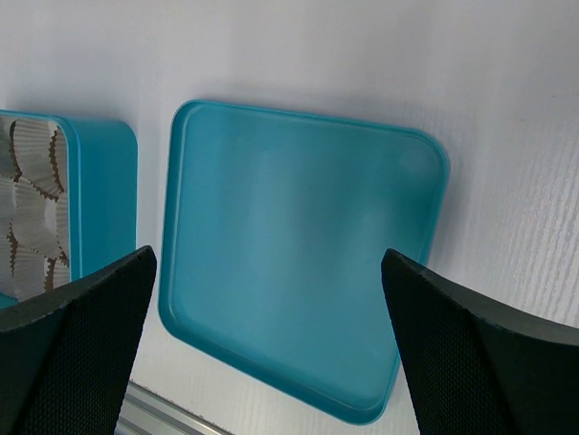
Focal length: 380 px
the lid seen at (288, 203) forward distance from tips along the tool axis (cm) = 8.1
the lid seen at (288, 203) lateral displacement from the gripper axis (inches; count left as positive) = -0.5
